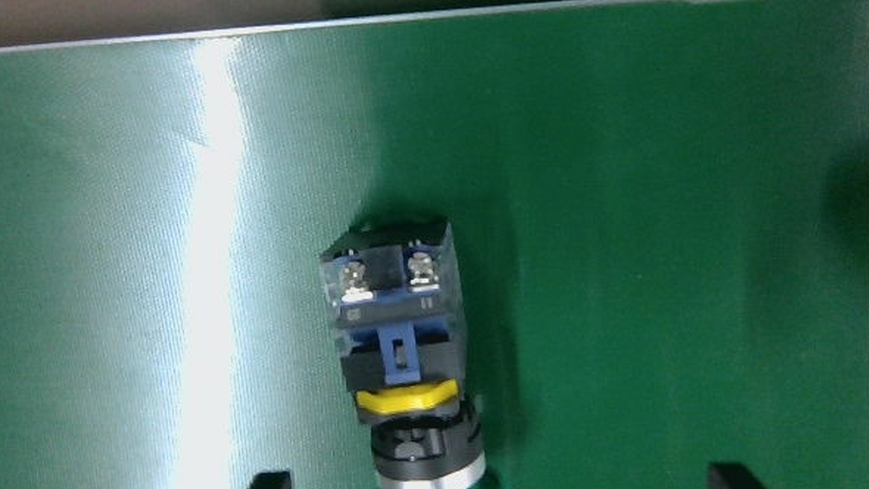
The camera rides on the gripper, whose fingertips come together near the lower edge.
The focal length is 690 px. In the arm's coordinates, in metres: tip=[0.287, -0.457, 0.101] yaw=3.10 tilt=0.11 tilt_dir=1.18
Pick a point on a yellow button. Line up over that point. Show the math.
Yellow button: at (391, 401)
Going straight down, the gripper lands at: (490, 410)
Error right in the picture ≈ -0.024 m
Error up in the picture ≈ 0.018 m
Picture right, in the arm's axes = (cos(yaw), sin(yaw)) = (cos(3.10), sin(3.10)) = (-0.999, 0.042)
Picture up, in the arm's axes = (-sin(yaw), cos(yaw)) = (-0.042, -0.999)
Move = error right × picture right + error up × picture up = -0.024 × (-0.999, 0.042) + 0.018 × (-0.042, -0.999) = (0.023, -0.019) m
New position = tip + move = (0.287, -0.457) + (0.023, -0.019) = (0.310, -0.476) m
Length of the move = √(0.023² + (-0.019)²) = 0.030 m
Lined up to begin with (within 0.02 m)? 0.030 ≥ 0.02, so no
